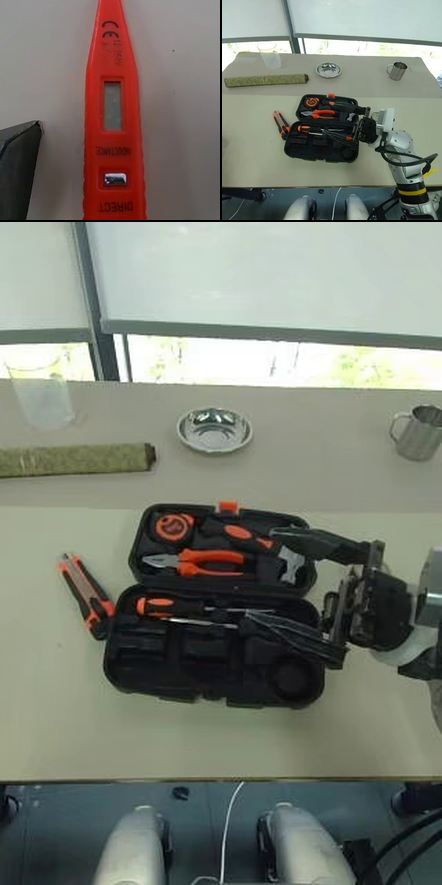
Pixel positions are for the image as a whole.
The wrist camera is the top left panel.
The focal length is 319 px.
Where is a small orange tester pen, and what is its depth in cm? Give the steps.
Location: (113, 139)
Edge pixels: (85, 107), (139, 107)
Size in pixels = 139 - 85 = 54 px
True size ≈ 1.7 cm
Depth = focal length · true size / size in pixels = 319 · 1.7 / 54 = 10.0 cm
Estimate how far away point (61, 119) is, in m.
0.105
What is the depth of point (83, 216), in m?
0.094
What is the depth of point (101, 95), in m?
0.100
